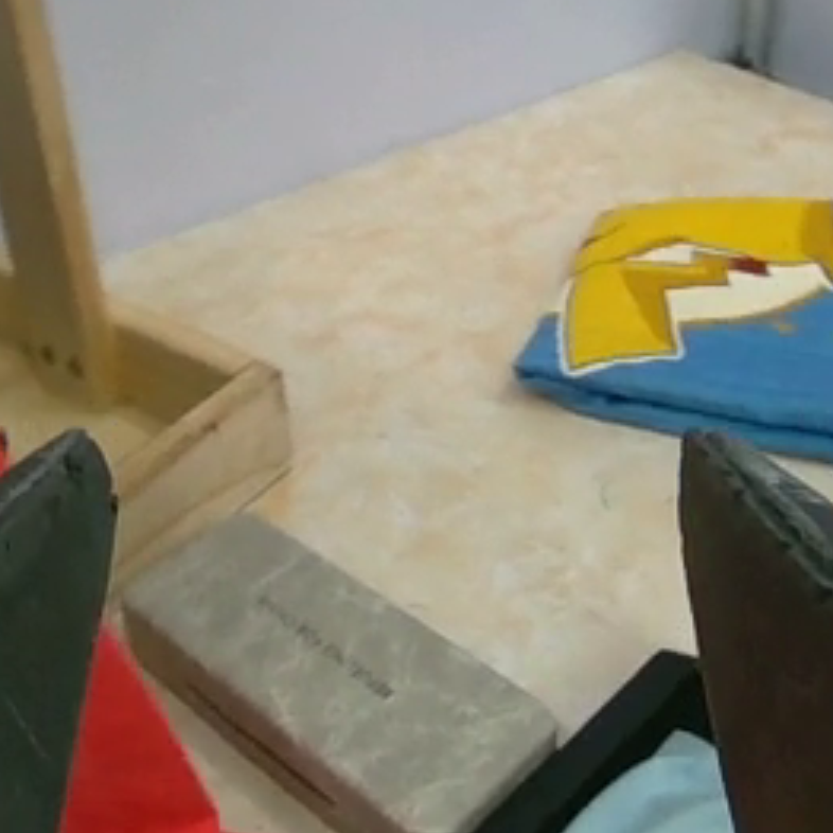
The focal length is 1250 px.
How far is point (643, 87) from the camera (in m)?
0.918
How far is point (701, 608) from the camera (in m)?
0.138
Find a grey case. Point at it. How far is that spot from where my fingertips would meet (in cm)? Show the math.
Where the fingertips would meet: at (396, 461), depth: about 14.9 cm
Grey case: at (341, 694), depth: about 41.1 cm
Forward = object depth - fingertip depth = 41.1 - 14.9 = 26.2 cm
Right of the fingertips: about -1.6 cm
Down from the fingertips: about 11.1 cm
Distance = sqrt(forward^2 + right^2 + down^2) = sqrt(26.2^2 + (-1.6)^2 + 11.1^2) = 28.5 cm
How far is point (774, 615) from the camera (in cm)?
11.1
